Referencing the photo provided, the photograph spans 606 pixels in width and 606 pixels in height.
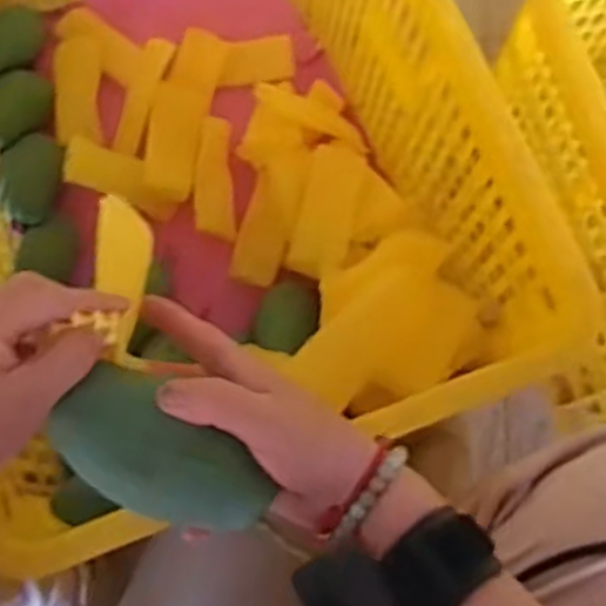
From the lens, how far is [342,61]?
844mm

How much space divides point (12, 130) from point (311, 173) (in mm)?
316

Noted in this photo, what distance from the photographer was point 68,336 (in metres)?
0.39

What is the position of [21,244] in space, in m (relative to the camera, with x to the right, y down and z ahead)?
(-0.275, -0.058, 0.769)

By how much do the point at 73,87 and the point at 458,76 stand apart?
0.45 meters

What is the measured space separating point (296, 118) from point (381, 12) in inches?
5.88

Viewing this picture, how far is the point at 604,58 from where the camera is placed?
0.80 metres

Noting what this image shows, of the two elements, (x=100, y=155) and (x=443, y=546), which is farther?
(x=100, y=155)

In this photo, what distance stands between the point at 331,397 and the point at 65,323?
0.27 metres

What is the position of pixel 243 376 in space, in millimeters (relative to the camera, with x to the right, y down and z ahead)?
(-31, 36, 417)

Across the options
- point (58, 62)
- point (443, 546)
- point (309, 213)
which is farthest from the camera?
point (58, 62)

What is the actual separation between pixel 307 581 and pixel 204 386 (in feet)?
0.31

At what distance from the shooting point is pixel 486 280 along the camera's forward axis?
0.67 metres

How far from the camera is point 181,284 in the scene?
0.81 m

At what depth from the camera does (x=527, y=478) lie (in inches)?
19.81

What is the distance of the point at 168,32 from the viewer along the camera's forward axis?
96.2 centimetres

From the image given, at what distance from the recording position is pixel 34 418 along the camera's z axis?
379 millimetres

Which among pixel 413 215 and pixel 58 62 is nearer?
pixel 413 215

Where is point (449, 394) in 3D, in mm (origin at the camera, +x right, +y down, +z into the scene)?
(92, 55, 520)

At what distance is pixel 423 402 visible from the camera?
0.52 metres

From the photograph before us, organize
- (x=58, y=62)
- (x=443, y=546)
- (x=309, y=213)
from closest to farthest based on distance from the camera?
(x=443, y=546) < (x=309, y=213) < (x=58, y=62)

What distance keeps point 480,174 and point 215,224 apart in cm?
31.3
